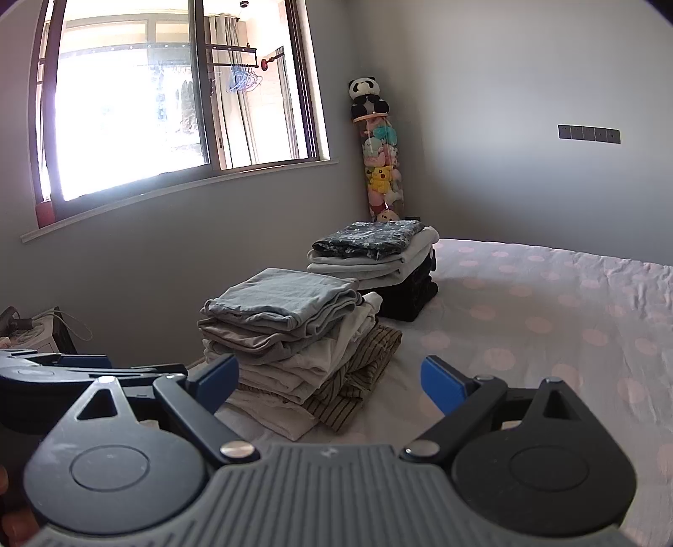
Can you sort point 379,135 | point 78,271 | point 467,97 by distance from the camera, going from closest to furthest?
1. point 78,271
2. point 467,97
3. point 379,135

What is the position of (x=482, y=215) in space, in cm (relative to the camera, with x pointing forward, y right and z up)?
(193.7, 102.9, 46.3)

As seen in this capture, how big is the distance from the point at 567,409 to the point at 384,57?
2.555 meters

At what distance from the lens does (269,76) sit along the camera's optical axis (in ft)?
8.713

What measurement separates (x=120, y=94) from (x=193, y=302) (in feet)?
3.823

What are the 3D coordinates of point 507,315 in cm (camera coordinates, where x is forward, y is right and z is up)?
(69.4, 43.9, -7.9)

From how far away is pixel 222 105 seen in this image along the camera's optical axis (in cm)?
254.5

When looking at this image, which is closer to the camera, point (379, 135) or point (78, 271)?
point (78, 271)

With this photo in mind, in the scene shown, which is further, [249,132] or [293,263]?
[249,132]

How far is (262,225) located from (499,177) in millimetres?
1520

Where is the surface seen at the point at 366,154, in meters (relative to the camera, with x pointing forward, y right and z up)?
(2.120, 0.258, 0.920)

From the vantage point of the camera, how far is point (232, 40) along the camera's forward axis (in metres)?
2.404

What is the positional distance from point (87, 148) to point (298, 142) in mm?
1383

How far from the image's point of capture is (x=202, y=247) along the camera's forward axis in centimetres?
144.0

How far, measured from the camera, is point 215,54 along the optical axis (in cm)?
221.0

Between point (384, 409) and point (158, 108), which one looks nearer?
point (384, 409)

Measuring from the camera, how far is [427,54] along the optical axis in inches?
67.11

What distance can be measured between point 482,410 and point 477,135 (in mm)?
2172

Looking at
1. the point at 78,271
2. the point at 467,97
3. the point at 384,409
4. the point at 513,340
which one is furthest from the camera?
the point at 467,97

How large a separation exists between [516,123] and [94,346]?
2.598m

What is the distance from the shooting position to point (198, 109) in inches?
54.30

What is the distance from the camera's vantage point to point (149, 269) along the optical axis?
49.36 inches

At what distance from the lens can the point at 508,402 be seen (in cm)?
7.7
